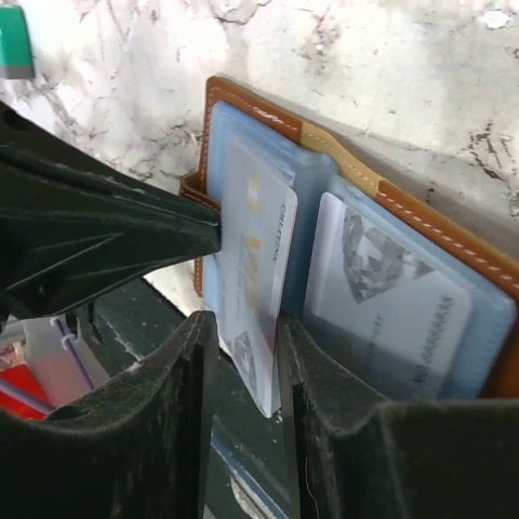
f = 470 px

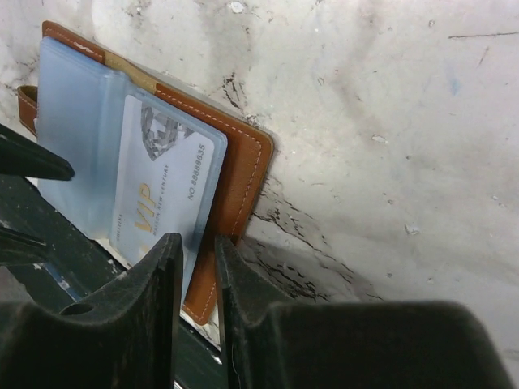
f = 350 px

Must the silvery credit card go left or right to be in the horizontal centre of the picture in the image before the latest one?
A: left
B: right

A

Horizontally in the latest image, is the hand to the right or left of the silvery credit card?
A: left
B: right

B

